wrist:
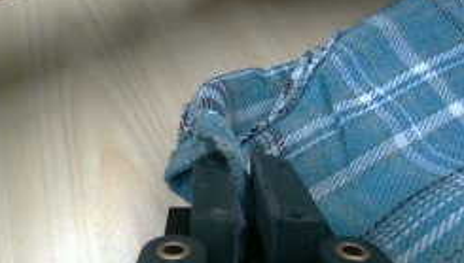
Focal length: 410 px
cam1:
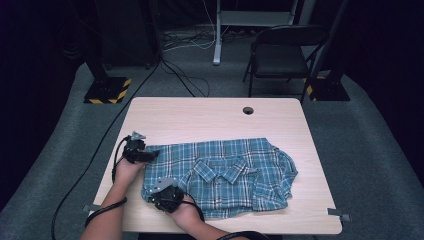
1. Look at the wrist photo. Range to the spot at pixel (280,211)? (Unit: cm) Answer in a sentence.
The distance from the camera to the spot at pixel (280,211) is 7.4 cm.
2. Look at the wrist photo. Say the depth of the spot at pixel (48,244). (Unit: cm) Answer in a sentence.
The z-distance from the camera to the spot at pixel (48,244) is 12.0 cm.
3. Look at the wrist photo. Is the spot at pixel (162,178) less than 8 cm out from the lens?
No.
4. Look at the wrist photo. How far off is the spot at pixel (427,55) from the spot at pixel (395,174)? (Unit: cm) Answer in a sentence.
The straight-line distance between the spot at pixel (395,174) and the spot at pixel (427,55) is 6.1 cm.
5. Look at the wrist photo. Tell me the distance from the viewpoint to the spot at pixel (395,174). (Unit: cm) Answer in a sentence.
From where the picture was taken, the spot at pixel (395,174) is about 11.2 cm away.
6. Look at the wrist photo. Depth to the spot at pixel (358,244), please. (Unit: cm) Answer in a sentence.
The camera is separated from the spot at pixel (358,244) by 6.9 cm.
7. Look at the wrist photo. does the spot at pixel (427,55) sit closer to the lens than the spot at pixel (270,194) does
No.
